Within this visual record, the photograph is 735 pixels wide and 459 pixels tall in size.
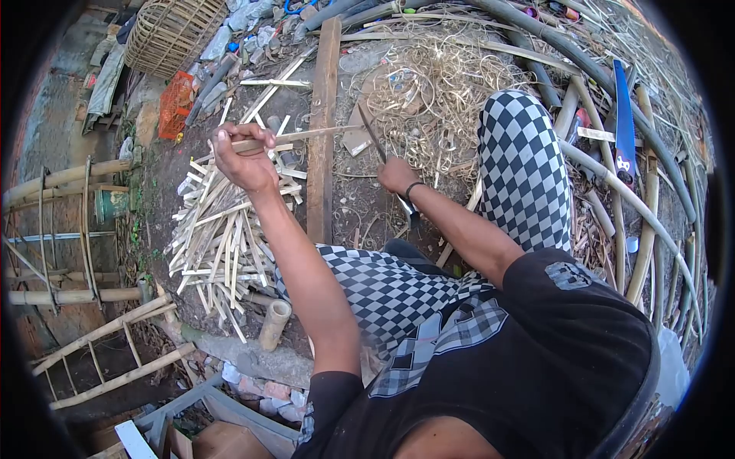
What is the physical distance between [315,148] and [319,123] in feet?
0.277

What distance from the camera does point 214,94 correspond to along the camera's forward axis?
0.918 metres

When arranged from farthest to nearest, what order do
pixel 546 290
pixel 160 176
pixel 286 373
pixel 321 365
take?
pixel 160 176
pixel 286 373
pixel 321 365
pixel 546 290

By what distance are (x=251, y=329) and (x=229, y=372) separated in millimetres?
292

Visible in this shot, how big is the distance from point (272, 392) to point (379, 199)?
3.051ft

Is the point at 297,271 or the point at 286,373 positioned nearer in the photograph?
the point at 297,271

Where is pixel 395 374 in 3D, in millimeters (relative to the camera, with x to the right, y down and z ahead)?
(38, 184, 248)

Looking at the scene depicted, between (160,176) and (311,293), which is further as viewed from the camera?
(160,176)

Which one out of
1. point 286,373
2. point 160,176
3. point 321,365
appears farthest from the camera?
point 160,176

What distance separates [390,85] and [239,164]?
0.574 m

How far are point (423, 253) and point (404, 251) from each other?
0.054 meters

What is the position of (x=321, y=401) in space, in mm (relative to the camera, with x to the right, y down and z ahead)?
(-58, 237, 250)

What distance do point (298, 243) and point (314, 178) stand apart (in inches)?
16.12

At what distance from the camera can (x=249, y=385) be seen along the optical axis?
0.841 metres

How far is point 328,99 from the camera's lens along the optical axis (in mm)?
685

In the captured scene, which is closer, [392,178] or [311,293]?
[311,293]

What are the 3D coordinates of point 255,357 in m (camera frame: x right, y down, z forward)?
(-0.469, 0.566, 0.820)

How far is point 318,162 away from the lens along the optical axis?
701mm

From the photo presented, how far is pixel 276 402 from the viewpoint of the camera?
32.16 inches

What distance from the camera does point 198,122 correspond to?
3.306 feet

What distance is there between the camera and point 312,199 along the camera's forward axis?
71.4cm

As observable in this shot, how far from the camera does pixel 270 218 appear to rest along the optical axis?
0.319 meters

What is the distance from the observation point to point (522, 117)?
242 mm
